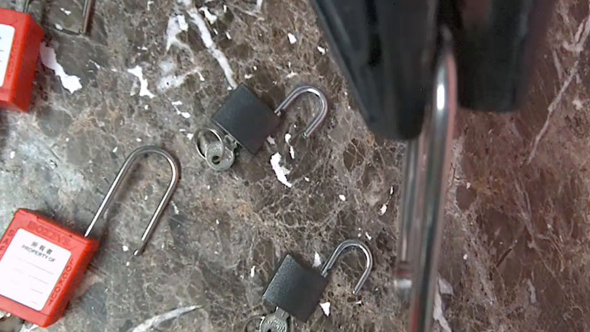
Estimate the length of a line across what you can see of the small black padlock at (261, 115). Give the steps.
True size ≈ 8.4 cm
Endpoints: (195, 143), (321, 90)
Apparent size = √((321 - 195)² + (143 - 90)²) = 137 px
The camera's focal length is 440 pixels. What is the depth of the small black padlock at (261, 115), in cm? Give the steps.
Depth = focal length × true size / apparent size = 440 × 8.4 / 137 = 27.0 cm
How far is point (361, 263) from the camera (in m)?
0.287
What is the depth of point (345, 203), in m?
0.287
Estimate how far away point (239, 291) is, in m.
0.267
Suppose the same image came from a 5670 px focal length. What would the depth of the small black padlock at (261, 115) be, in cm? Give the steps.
Depth = focal length × true size / apparent size = 5670 × 8.4 / 137 = 347.6 cm
